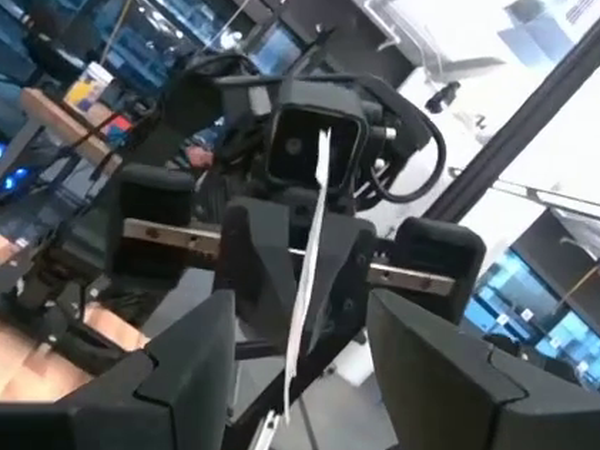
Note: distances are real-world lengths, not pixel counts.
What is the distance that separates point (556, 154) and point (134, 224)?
377.9cm

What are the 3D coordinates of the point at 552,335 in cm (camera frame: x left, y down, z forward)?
(-255.4, 112.6, 486.6)

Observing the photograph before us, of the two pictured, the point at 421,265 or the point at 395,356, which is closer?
the point at 395,356

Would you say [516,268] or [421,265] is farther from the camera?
[516,268]

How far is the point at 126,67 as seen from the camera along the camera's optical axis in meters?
4.014

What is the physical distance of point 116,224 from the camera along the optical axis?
0.730 feet

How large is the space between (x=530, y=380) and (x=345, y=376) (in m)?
4.717

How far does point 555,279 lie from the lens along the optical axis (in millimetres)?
4840

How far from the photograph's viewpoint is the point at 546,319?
4.866 metres

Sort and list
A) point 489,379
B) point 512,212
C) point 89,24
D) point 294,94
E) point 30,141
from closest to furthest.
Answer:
point 489,379 → point 294,94 → point 30,141 → point 89,24 → point 512,212

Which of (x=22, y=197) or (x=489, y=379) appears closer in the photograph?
(x=489, y=379)

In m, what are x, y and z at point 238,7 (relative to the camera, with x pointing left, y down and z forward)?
(0.574, -2.015, 4.265)

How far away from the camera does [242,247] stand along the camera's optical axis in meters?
0.211

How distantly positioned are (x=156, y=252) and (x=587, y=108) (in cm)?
348.9

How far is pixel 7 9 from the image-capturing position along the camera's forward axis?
3.596 metres

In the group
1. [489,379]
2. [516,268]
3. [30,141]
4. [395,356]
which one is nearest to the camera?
[489,379]

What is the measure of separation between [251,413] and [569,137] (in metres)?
3.358

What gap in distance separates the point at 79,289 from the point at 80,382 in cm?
12.3

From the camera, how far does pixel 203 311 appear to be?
9.1cm

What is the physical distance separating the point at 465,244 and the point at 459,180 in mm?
433

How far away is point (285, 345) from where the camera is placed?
16.3cm

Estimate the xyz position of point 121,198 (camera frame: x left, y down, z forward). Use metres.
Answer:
(0.087, -0.013, 0.220)

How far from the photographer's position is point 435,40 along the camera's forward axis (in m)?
4.236
